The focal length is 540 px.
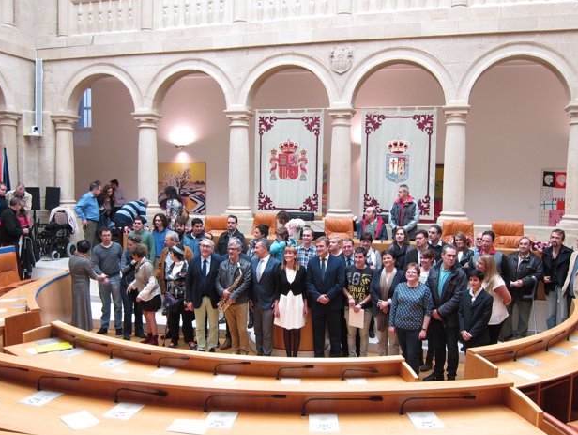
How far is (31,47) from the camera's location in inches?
565

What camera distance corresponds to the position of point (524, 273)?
7538 mm

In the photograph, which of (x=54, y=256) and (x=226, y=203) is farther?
(x=226, y=203)

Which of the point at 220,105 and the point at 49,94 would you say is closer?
the point at 49,94

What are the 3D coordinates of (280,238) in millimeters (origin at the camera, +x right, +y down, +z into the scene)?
(-132, 310, 8088)

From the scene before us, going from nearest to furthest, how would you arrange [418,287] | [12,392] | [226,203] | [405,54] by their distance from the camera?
1. [12,392]
2. [418,287]
3. [405,54]
4. [226,203]

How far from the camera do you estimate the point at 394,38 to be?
1173 cm

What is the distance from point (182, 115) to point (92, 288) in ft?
26.9

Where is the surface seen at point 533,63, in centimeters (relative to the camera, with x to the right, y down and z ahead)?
(658, -414, 1447)

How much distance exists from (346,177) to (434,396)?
9.22m

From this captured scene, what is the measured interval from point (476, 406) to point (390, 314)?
2637 millimetres

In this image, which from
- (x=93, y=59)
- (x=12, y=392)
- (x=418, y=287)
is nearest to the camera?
(x=12, y=392)

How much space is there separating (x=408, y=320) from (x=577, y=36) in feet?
26.1

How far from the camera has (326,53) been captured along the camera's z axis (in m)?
12.2

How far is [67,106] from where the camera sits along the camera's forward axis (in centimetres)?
1437

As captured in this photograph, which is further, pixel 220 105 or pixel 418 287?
pixel 220 105

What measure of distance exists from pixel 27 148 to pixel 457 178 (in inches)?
429

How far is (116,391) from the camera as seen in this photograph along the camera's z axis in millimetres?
3728

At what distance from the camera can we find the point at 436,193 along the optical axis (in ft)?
50.5

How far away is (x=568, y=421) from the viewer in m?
5.03

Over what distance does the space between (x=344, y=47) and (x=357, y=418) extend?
1008 cm

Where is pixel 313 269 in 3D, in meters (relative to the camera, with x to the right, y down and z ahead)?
(0.32, 0.66, 6.92)

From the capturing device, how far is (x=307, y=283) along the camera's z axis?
6.92m
